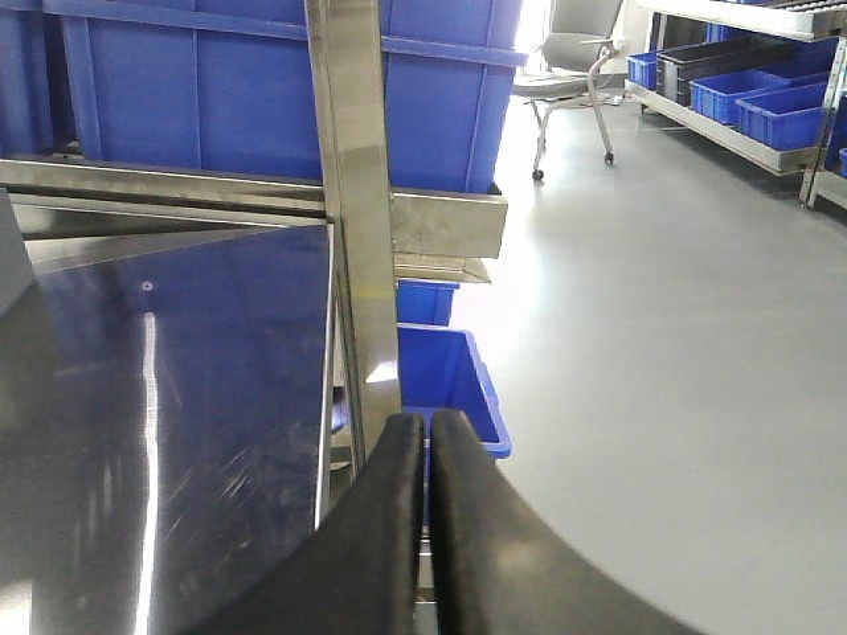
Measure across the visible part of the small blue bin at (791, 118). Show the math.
Actual size ≈ 36.2 cm
Edges: (738, 127), (822, 113)
Apparent size = √((822 − 738)² + (127 − 113)²) = 85 px
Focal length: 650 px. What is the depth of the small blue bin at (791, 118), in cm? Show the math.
Distance from the camera = focal length × actual size / apparent size = 650 × 36.2 / 85 = 276.8 cm
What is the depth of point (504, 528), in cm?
7.8
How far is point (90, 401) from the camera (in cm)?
38.5
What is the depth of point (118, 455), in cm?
34.2
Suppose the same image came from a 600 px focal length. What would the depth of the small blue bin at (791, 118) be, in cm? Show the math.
Distance from the camera = focal length × actual size / apparent size = 600 × 36.2 / 85 = 255.5 cm
